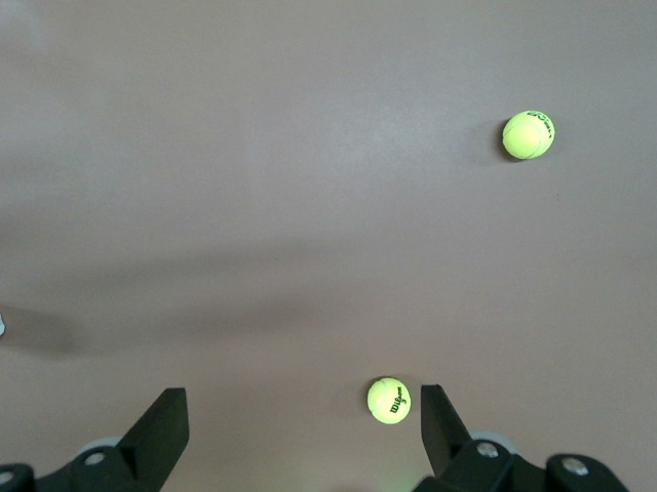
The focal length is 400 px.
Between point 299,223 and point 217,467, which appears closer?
point 299,223

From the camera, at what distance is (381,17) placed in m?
0.570

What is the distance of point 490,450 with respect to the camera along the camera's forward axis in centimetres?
10.3

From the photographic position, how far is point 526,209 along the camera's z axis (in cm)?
61.5

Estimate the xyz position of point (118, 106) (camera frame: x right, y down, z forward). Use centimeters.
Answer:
(-32.0, -21.4, 59.4)

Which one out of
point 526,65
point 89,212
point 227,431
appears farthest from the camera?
point 227,431

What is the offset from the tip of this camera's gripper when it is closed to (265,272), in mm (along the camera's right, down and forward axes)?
(-94, -21, 472)

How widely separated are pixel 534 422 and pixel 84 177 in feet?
2.759

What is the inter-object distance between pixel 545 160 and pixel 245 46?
1.577ft

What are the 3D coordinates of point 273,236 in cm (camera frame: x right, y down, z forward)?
(-9.0, -1.8, 62.6)

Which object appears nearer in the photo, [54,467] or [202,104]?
[202,104]

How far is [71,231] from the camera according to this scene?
626mm

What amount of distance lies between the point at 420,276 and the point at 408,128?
0.230m

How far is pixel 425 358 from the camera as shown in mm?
658

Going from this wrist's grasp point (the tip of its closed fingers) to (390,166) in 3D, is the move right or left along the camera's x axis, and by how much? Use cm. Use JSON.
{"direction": "right", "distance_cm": 10.2}

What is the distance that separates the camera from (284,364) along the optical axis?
66.2 centimetres

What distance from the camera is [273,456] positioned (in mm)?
692

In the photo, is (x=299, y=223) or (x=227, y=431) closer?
(x=299, y=223)

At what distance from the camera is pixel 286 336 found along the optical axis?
0.653m

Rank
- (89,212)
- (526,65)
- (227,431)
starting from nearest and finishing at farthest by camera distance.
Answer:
1. (526,65)
2. (89,212)
3. (227,431)

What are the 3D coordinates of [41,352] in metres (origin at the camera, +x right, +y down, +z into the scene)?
(-0.486, 0.176, 0.660)

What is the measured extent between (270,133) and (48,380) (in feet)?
1.842

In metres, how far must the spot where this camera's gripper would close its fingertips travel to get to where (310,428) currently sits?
0.577

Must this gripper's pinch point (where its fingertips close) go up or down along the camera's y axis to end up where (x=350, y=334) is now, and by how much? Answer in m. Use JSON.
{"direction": "down", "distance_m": 0.083}

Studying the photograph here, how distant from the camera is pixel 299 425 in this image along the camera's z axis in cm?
68.1

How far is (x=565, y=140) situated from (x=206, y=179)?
549 mm

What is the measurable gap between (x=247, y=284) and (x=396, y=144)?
1.050 feet
